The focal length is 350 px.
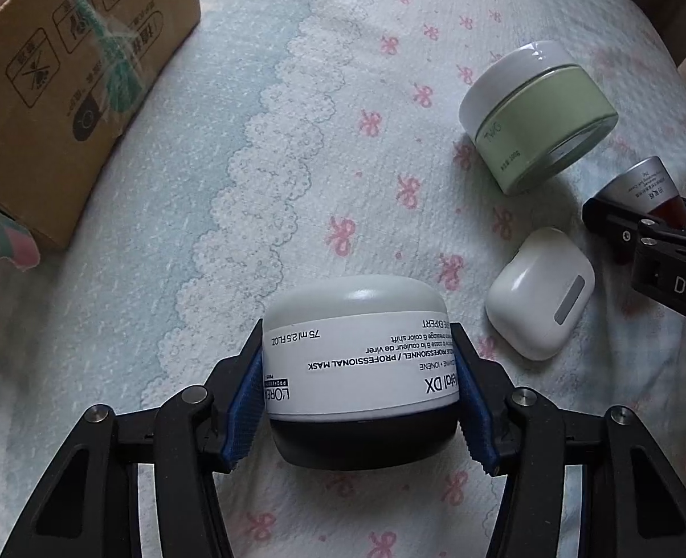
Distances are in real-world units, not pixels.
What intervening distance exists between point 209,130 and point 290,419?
0.434 feet

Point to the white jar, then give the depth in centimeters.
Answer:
(358, 347), 7.7 centimeters

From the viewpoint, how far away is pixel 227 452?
0.226ft

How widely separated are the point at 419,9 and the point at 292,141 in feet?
0.470

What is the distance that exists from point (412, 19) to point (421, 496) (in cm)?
25.9

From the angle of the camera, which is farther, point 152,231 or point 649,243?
point 152,231

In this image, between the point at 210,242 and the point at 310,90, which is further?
the point at 310,90

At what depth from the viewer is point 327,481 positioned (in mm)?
114

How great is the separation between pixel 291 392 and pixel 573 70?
6.07 inches

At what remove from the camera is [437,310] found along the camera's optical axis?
90mm

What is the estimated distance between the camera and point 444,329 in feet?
0.298

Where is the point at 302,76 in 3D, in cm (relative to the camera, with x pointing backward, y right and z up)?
(-15.8, -2.2, 10.3)

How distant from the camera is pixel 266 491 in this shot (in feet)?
0.363

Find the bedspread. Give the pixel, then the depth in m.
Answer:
(304, 91), 0.156 m

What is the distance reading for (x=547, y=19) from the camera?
209mm

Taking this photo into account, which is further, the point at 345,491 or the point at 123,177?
the point at 123,177

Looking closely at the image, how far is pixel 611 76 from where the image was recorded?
0.200 metres

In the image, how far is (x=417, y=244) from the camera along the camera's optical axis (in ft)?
0.472

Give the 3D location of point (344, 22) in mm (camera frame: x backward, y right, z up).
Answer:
(-170, -1, 153)
